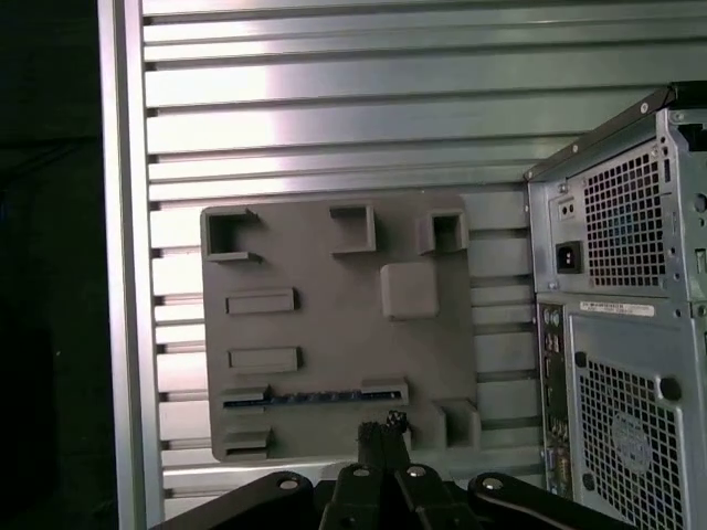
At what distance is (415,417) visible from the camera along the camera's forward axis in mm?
355

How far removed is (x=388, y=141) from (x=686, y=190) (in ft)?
0.729

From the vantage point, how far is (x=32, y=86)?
1190mm

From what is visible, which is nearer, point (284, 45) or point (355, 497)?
point (355, 497)

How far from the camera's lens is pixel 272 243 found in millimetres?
358

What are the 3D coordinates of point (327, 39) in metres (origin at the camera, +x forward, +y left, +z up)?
(0.370, 0.022, 0.196)

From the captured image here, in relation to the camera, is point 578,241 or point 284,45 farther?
point 284,45

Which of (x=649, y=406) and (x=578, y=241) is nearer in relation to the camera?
(x=649, y=406)

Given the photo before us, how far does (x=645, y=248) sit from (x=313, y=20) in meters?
0.310

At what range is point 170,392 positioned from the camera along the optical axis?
36.2 cm

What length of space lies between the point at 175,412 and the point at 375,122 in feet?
0.964

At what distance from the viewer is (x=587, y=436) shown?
293 mm

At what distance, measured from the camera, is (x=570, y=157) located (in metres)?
0.290

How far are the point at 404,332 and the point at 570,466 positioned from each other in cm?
15.2

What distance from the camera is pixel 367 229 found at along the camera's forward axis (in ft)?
1.059

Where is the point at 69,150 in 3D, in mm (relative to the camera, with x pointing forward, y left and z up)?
(1111, 732, 306)

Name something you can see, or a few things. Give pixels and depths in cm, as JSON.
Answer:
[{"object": "narrow white label strip", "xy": [613, 310], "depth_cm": 25.1}, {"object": "power socket", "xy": [569, 257], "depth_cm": 32.4}, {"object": "tray", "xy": [322, 320], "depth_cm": 35.6}]

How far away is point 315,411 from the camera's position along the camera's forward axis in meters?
0.353
